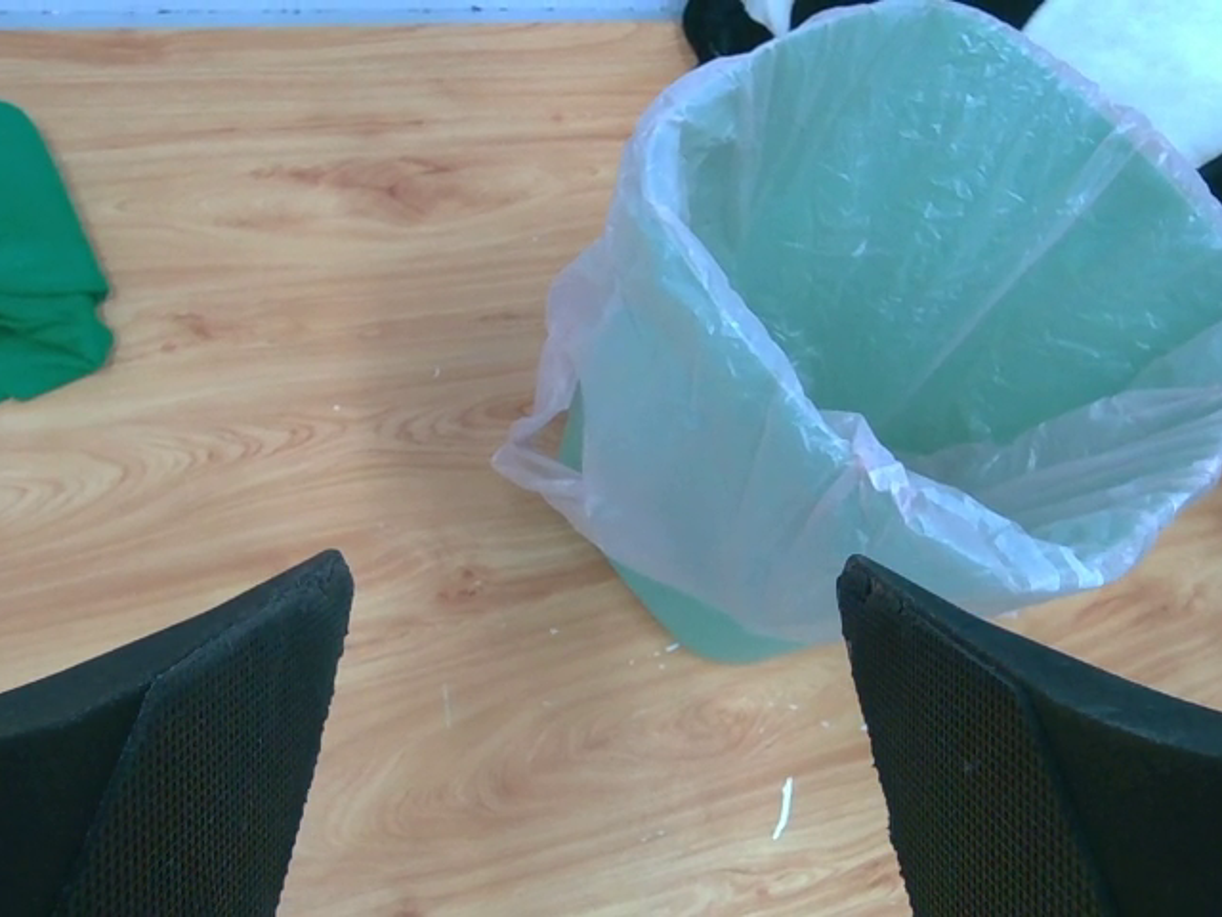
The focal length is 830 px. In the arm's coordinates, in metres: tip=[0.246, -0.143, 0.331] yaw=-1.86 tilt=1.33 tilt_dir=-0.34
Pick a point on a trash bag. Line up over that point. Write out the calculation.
Trash bag: at (919, 339)
Where the gripper would land: (463, 760)
Gap right in the image ≈ 0.198 m
Gap up in the image ≈ 0.190 m
Image right, in the arm's axes = (cos(yaw), sin(yaw)) = (cos(-1.86), sin(-1.86)) = (-0.285, -0.958)
Image up, in the arm's axes = (-sin(yaw), cos(yaw)) = (0.958, -0.285)
Move = gap right × image right + gap up × image up = 0.198 × (-0.285, -0.958) + 0.190 × (0.958, -0.285) = (0.126, -0.244) m
Goal = tip + move = (0.246, -0.143) + (0.126, -0.244) = (0.372, -0.387) m
Length of the move = √(0.126² + (-0.244)²) = 0.275 m
Already lined up (within 0.02 m)? 0.275 ≥ 0.02, so no
